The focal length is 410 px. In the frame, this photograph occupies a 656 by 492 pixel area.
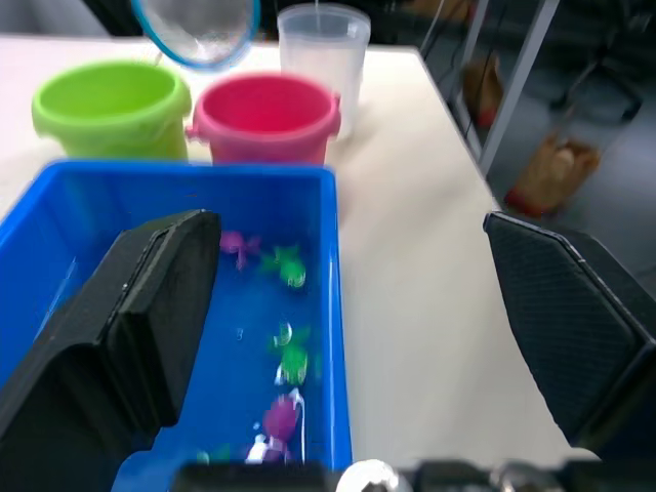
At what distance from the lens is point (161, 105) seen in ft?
0.937

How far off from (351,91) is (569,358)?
387 mm

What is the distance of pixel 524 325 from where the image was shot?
3.12 inches

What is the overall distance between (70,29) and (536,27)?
3.796ft

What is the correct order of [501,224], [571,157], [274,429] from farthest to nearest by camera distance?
[571,157], [274,429], [501,224]

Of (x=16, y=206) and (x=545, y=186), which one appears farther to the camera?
(x=545, y=186)

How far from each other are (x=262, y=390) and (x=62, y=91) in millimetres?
284

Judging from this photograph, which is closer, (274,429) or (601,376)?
(601,376)

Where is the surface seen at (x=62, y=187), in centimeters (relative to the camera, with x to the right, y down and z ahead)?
(-16.9, -3.8, 25.8)

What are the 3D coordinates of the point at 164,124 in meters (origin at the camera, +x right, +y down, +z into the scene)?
(-0.116, -0.087, 0.289)

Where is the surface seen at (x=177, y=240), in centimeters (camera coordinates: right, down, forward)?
(-2.5, -0.1, 6.9)

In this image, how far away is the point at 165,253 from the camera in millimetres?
65

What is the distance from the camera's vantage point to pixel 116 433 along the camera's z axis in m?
0.059

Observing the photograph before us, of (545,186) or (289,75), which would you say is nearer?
(289,75)

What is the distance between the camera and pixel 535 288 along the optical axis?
0.075 m

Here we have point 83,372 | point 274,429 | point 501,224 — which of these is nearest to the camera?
point 83,372

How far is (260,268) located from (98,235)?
0.122 m

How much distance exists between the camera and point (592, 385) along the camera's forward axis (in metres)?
0.061

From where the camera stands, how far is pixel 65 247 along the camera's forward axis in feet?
0.866

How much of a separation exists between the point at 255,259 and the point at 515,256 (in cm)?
21.8

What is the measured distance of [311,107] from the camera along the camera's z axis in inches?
13.24

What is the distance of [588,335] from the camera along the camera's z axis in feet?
0.201
